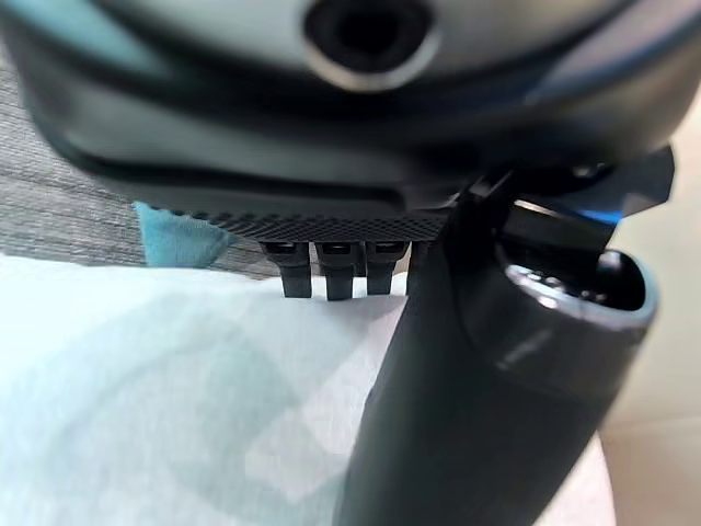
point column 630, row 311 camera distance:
5.4cm.
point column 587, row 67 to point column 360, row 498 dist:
11.1cm.
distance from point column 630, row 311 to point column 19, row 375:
20.4cm.
